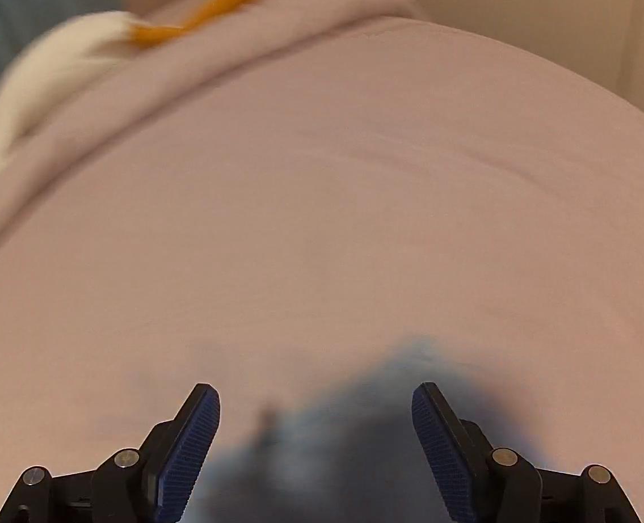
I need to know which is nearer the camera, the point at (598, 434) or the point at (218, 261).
the point at (598, 434)
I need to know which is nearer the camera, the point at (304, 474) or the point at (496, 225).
the point at (304, 474)
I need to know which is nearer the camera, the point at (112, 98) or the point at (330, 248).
the point at (330, 248)
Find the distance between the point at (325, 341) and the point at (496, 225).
0.123 meters
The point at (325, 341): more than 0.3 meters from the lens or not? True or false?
false
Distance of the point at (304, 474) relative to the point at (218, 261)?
0.143 meters
